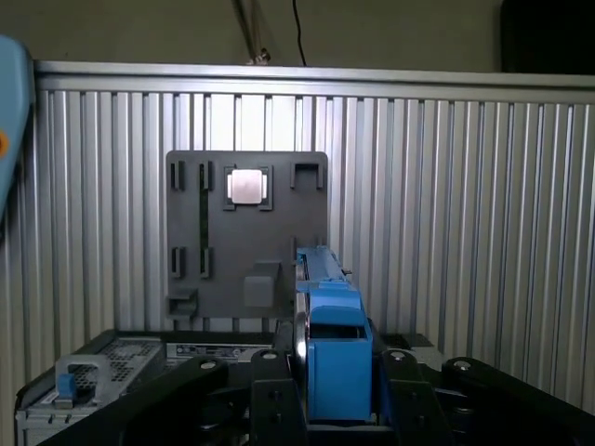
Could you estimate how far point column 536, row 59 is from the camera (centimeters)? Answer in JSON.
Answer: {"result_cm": 114.9}
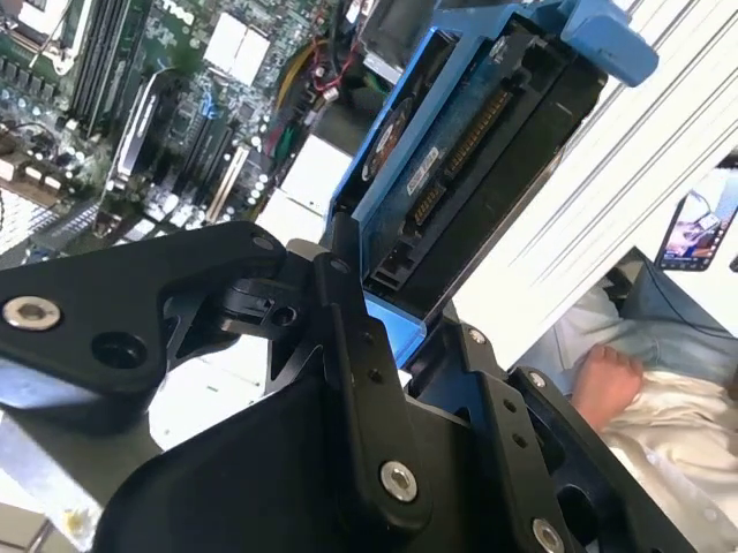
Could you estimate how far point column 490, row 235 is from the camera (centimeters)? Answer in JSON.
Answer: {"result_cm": 11.8}
